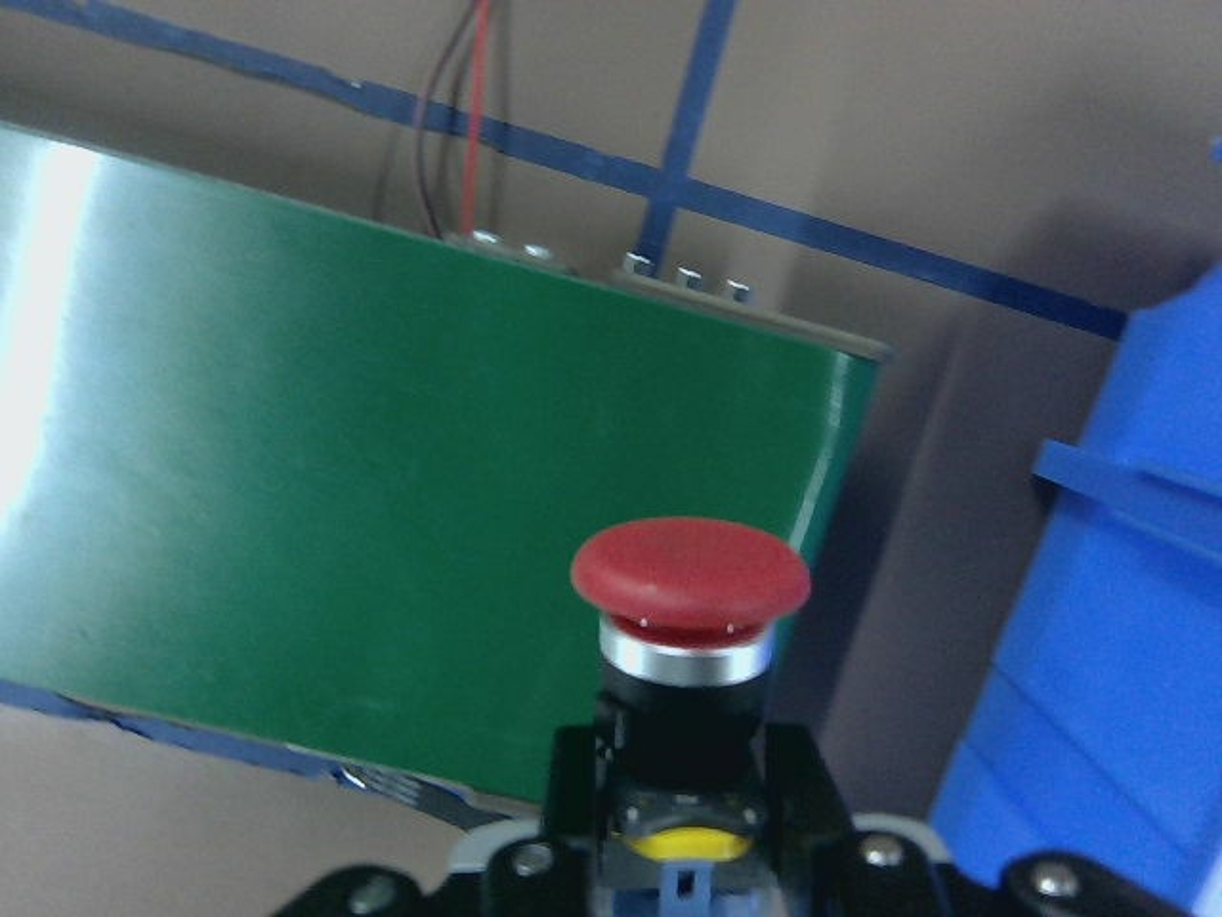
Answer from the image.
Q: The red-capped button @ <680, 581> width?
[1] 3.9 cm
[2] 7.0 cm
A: 1
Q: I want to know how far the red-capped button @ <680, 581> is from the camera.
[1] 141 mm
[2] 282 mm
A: 1
